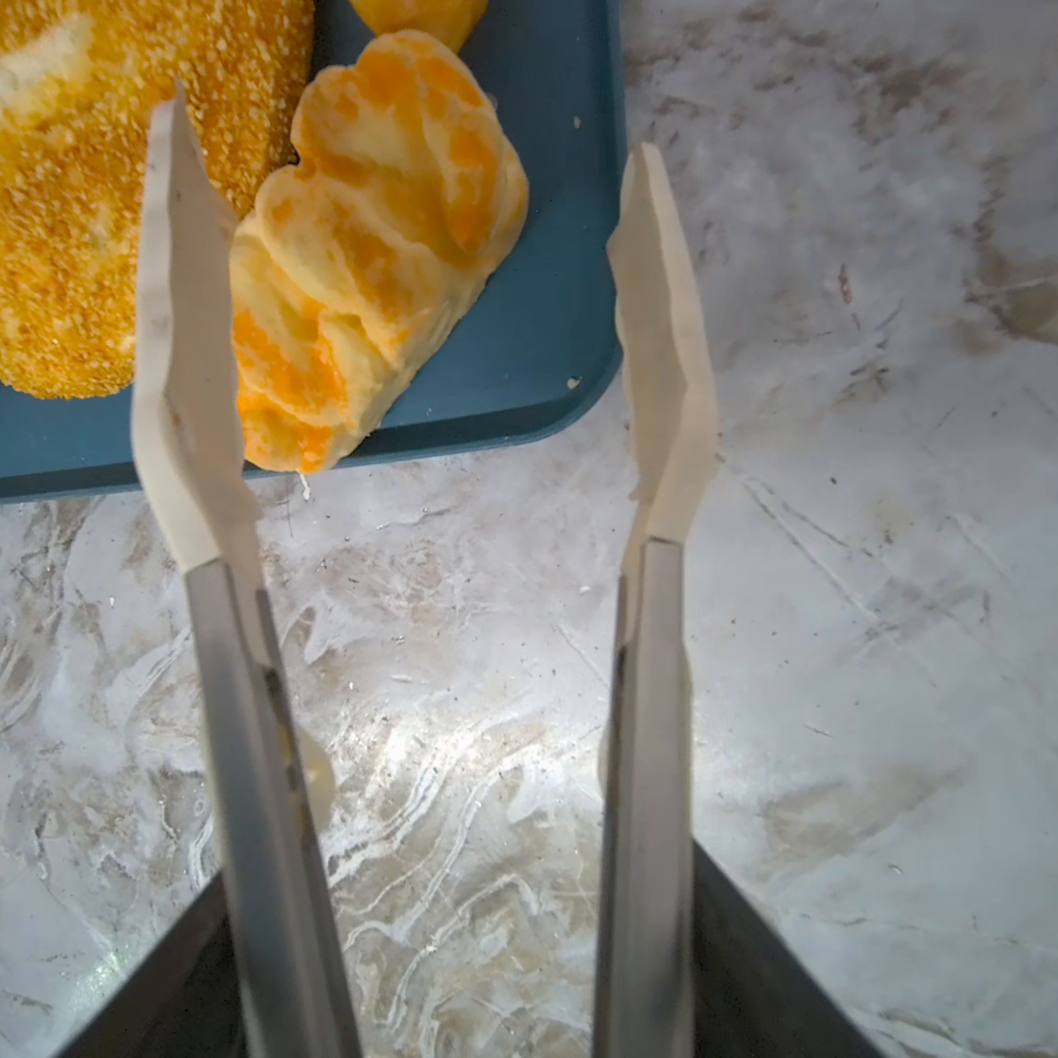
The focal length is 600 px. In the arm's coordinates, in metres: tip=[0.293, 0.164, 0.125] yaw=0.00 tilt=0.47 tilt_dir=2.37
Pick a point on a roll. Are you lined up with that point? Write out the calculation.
Roll: at (376, 248)
Where the gripper would land: (575, 637)
Offset right in the image ≈ -0.041 m
Offset up in the image ≈ 0.104 m
Image right, in the arm's axes = (cos(yaw), sin(yaw)) = (cos(0.00), sin(0.00)) = (1.000, 0.000)
Image up, in the arm's axes = (-sin(yaw), cos(yaw)) = (0.000, 1.000)
Move = offset right × image right + offset up × image up = -0.041 × (1.000, 0.000) + 0.104 × (0.000, 1.000) = (-0.041, 0.104) m
New position = tip + move = (0.293, 0.164) + (-0.041, 0.104) = (0.252, 0.268) m
Distance to move = √((-0.041)² + 0.104²) = 0.112 m
Lined up (within 0.02 m)? 0.112 ≥ 0.02, so no
